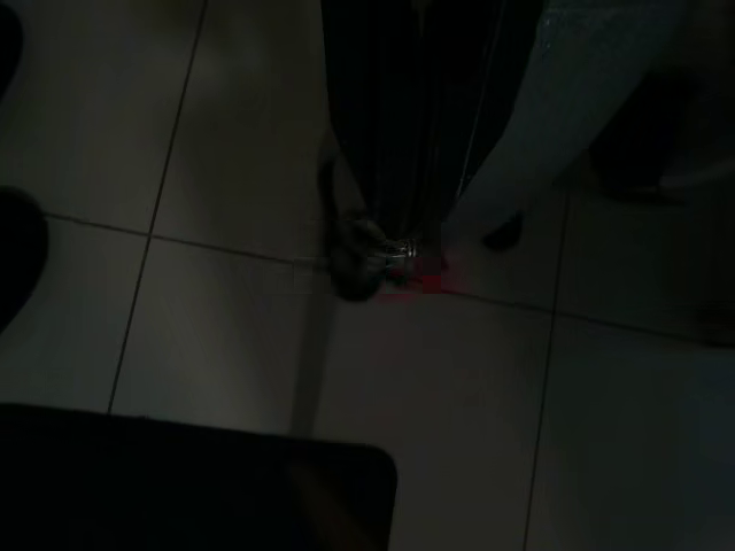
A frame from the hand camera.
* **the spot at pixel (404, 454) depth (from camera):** 643mm
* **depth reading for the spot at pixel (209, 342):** 578mm
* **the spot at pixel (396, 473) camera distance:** 639mm
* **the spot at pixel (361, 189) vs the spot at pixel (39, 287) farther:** the spot at pixel (39, 287)
